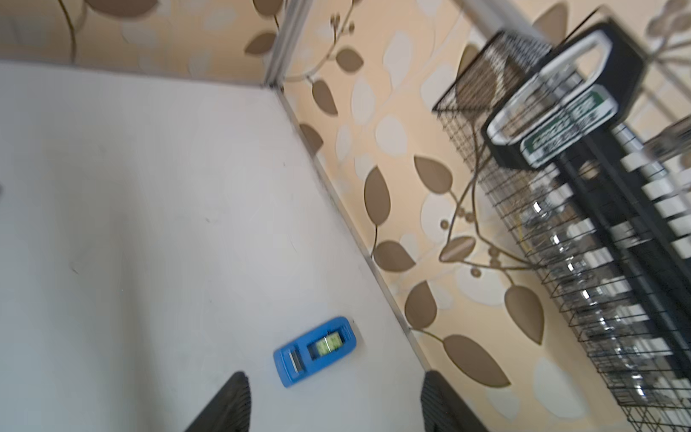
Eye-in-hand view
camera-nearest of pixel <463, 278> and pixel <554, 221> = pixel <554, 221>
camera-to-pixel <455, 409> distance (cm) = 7.5
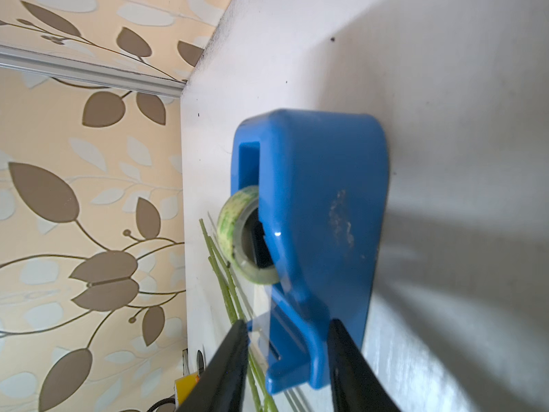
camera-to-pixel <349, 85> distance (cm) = 10.5
